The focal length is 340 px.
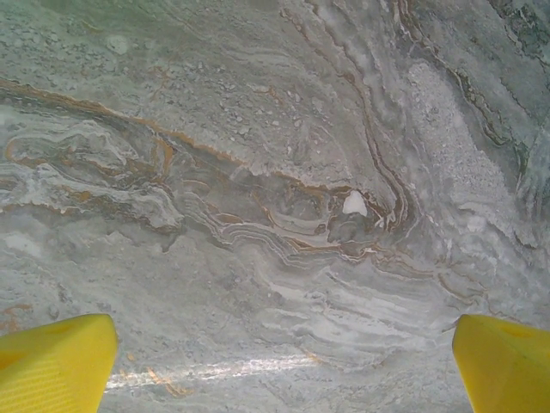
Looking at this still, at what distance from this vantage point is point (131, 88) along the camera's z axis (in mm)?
185

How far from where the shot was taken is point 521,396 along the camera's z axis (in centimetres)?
6.9

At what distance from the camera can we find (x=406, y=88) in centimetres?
26.3

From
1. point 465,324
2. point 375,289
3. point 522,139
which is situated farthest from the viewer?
point 522,139

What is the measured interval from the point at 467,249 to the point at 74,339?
306 millimetres

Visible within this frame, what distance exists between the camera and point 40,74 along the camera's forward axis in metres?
0.168

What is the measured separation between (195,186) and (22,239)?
0.091 m

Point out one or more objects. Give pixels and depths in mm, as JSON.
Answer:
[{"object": "marble table", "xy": [257, 173], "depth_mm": 216}]

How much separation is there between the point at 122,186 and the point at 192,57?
0.086 m

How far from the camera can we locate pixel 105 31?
17.9 cm

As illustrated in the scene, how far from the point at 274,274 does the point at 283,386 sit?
7.8 cm

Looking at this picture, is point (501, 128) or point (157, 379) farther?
point (501, 128)

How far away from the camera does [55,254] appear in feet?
0.569

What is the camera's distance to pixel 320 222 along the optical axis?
23.6 cm

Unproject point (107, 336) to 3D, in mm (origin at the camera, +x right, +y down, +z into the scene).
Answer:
(-47, 35, 91)

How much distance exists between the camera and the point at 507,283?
31.9cm

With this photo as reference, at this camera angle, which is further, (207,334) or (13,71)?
(207,334)

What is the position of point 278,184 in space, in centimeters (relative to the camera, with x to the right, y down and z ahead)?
(0.0, -1.5, 22.2)
